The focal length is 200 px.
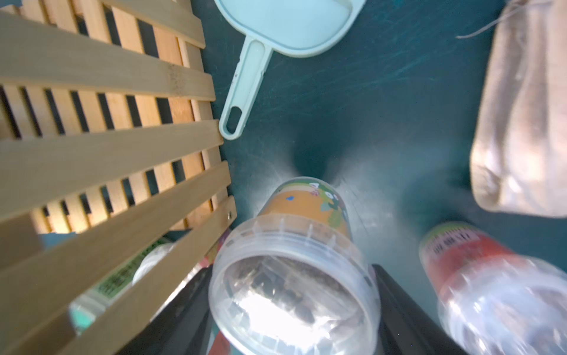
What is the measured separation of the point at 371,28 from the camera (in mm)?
148

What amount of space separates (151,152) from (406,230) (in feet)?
0.660

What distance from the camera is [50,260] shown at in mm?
69

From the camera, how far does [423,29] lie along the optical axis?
0.465 feet

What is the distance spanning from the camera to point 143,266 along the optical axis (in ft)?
0.518

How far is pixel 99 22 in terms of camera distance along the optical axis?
0.550 feet

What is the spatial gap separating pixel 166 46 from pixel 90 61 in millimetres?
89

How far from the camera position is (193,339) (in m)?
0.075

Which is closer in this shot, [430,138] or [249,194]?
[430,138]

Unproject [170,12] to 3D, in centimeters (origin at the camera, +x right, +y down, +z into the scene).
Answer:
(-7.9, -10.0, 13.7)

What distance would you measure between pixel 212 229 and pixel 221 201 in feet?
0.095

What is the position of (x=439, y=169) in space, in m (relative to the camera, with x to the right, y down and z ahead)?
(0.125, 0.002, 0.159)

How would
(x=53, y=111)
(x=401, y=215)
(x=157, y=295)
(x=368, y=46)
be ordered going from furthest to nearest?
(x=53, y=111), (x=401, y=215), (x=368, y=46), (x=157, y=295)

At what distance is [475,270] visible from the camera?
0.115m

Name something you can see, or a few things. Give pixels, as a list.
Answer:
- clear-lidded tub [301,211]

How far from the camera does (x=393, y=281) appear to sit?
0.076 metres

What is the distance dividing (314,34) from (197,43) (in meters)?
0.095

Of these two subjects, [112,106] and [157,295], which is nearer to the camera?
[157,295]
